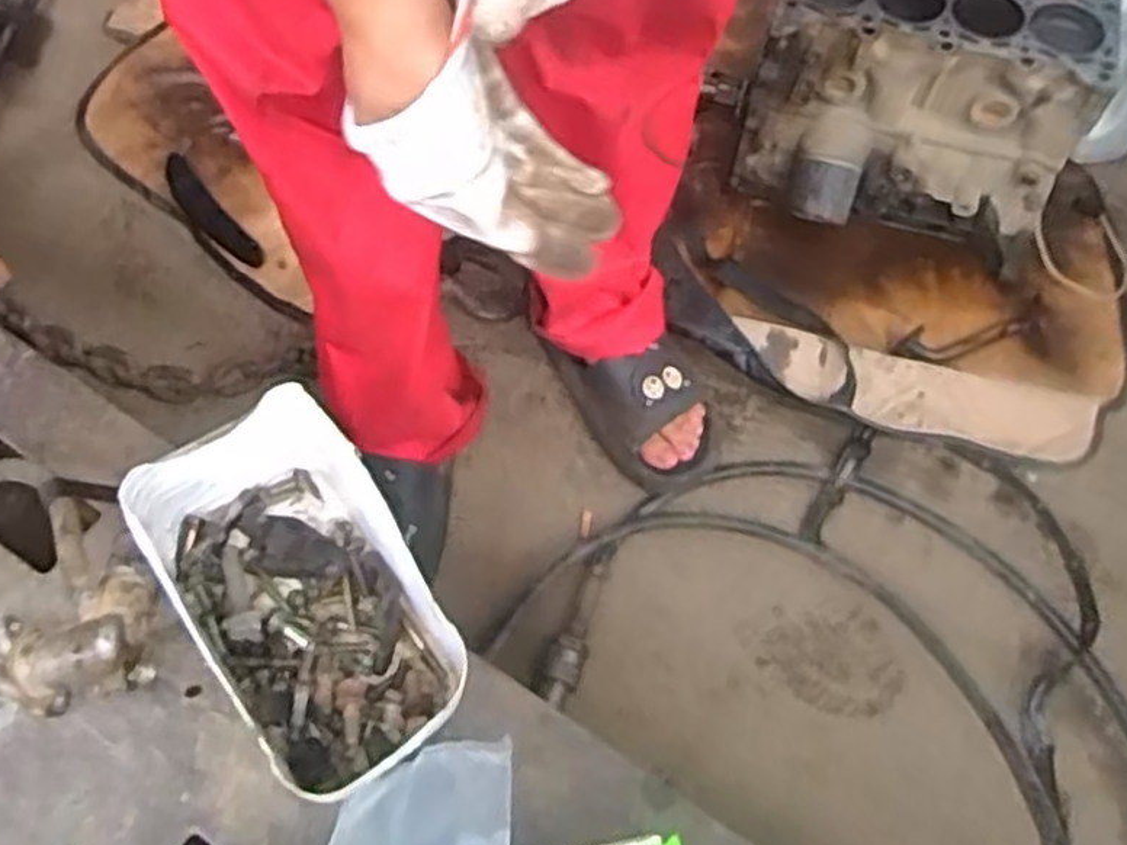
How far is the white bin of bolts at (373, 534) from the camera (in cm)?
56.6
